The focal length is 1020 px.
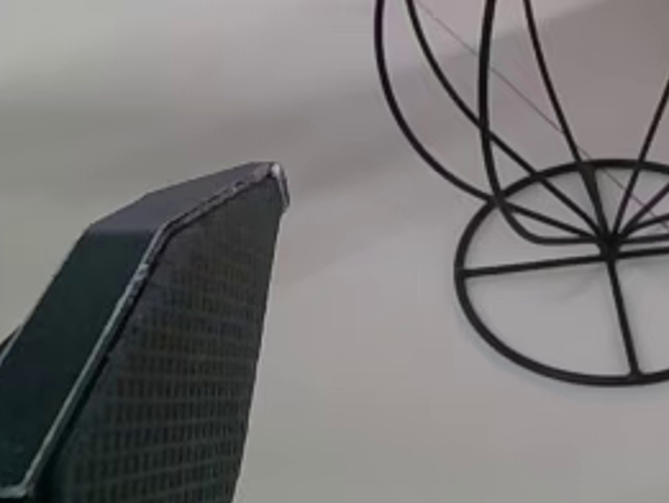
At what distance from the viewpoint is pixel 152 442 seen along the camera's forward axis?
74 millimetres

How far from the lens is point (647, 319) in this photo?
383mm

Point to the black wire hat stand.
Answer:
(611, 116)

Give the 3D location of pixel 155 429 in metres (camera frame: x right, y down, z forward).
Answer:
(-0.012, 0.012, 0.074)

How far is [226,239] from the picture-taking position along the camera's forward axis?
0.291 ft

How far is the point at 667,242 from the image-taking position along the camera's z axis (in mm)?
410

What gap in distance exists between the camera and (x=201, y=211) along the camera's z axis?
0.279ft

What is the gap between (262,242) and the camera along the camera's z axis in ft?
0.322

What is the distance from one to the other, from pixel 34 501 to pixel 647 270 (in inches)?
14.50

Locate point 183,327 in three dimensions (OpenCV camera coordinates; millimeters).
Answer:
(-11, 5, 79)

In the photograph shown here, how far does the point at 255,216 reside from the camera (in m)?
0.095

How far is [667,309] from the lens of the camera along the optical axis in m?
0.384
